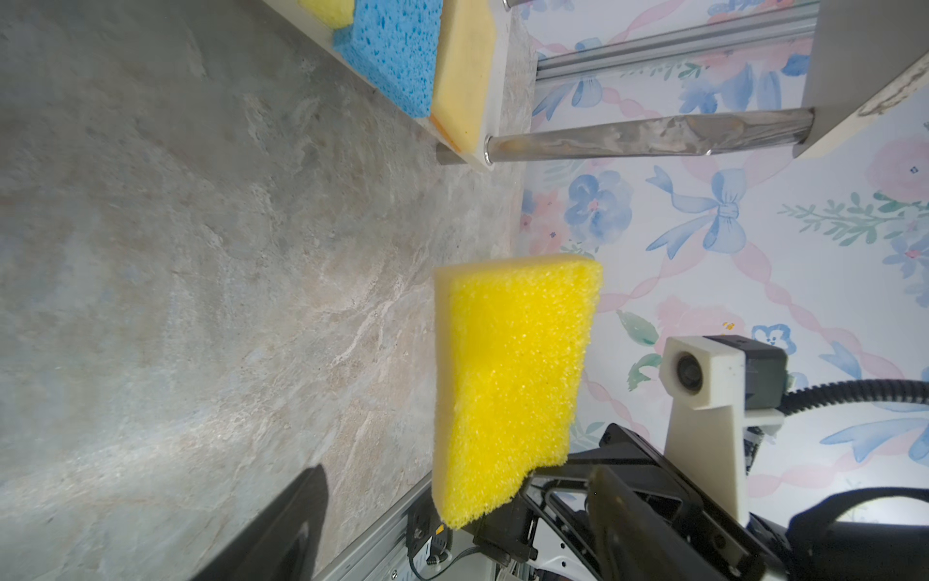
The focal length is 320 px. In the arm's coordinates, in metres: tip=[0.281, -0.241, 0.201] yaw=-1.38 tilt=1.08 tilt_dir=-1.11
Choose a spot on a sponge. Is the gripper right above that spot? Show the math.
Sponge: at (507, 383)
Going straight down, the gripper lands at: (157, 356)
Gap right in the picture ≈ 0.049 m
Gap up in the picture ≈ 0.008 m (measured in the arm's xy plane; from this camera angle, the point appears below the landing spot)
Picture right, in the arm's axes = (cos(yaw), sin(yaw)) = (cos(-1.38), sin(-1.38)) = (0.190, -0.982)
Picture up, in the arm's axes = (-sin(yaw), cos(yaw)) = (0.982, 0.190)
Move = gap right · picture right + gap up · picture up = 0.049 · (0.190, -0.982) + 0.008 · (0.982, 0.190) = (0.017, -0.047) m
New position = tip + move = (0.281, -0.241) + (0.017, -0.047) = (0.298, -0.288) m
Distance to move = √(0.017² + (-0.047)²) = 0.050 m
Lined up (within 0.02 m)? 0.050 ≥ 0.02, so no
